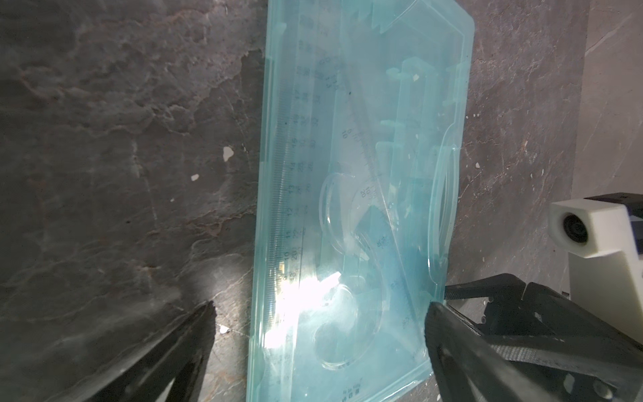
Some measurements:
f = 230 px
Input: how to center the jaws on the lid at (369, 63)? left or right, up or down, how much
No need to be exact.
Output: 0.03 m right, 0.09 m up.
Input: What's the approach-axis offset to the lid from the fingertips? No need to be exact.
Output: 0.09 m.
